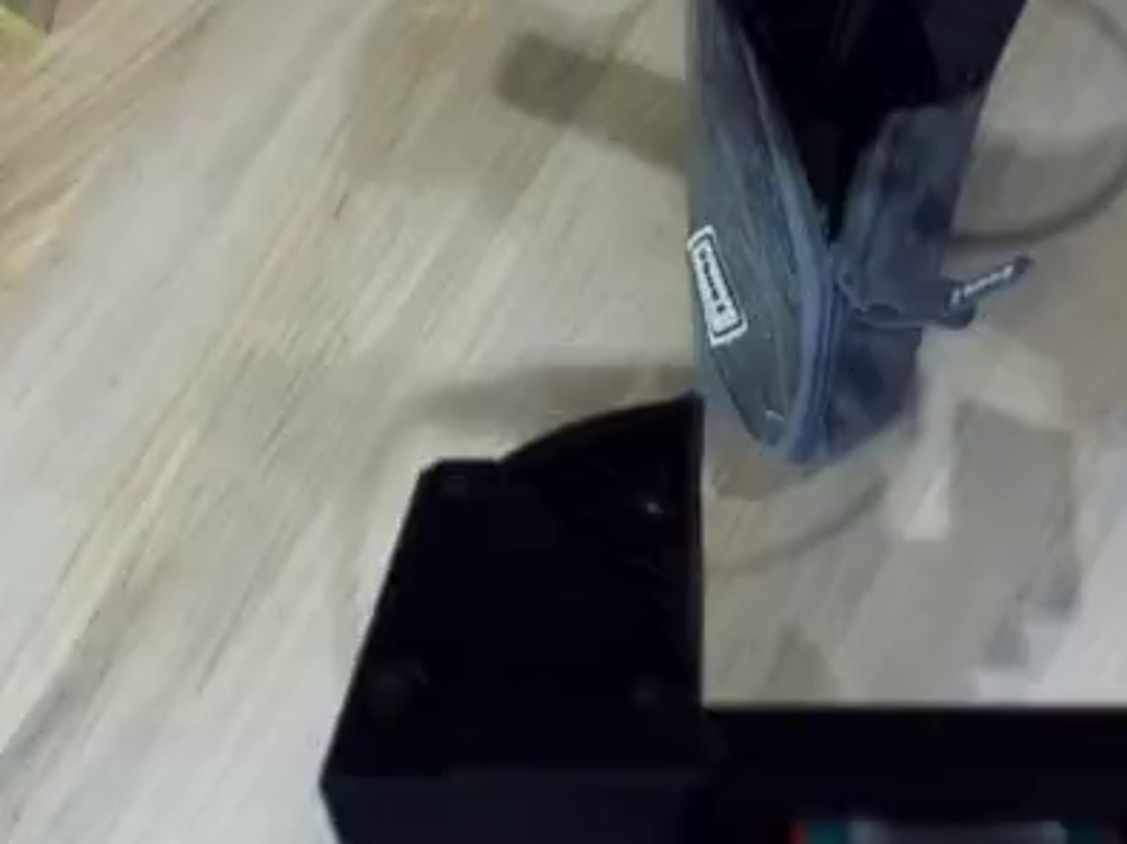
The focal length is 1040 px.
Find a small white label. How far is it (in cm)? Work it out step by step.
Pixel: (726, 320)
Edges: (703, 229), (730, 340)
Apparent size = sqrt((730 - 703)^2 + (340 - 229)^2) = 114 px
Actual size ≈ 3.7 cm
Distance = focal length * actual size / apparent size = 1040 * 3.7 / 114 = 33.8 cm
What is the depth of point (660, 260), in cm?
38.4
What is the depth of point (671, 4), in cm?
39.7
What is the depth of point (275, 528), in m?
0.37
